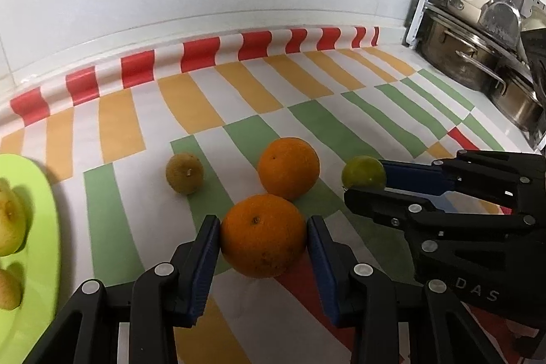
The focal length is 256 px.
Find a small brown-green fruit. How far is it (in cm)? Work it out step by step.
Pixel: (185, 173)
Endpoints: (184, 153), (184, 196)
Span in the image = 196 - 153 = 43 px
Real span ≈ 2.8 cm
Depth = focal length * real span / span in the image = 256 * 2.8 / 43 = 16.7 cm
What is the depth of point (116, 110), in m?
0.222
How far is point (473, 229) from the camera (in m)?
0.079
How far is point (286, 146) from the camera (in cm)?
16.2
